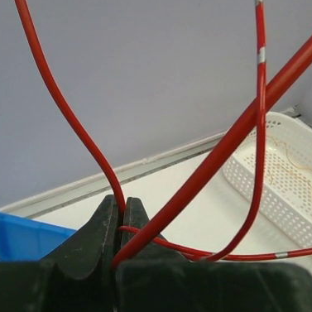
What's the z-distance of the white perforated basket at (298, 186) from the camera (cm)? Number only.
72.8
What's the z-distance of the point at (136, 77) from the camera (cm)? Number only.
51.8
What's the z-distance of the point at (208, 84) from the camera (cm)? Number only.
64.4
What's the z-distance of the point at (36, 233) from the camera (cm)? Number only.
41.1
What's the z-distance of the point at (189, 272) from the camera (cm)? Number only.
3.3
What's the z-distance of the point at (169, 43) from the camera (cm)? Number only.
50.9
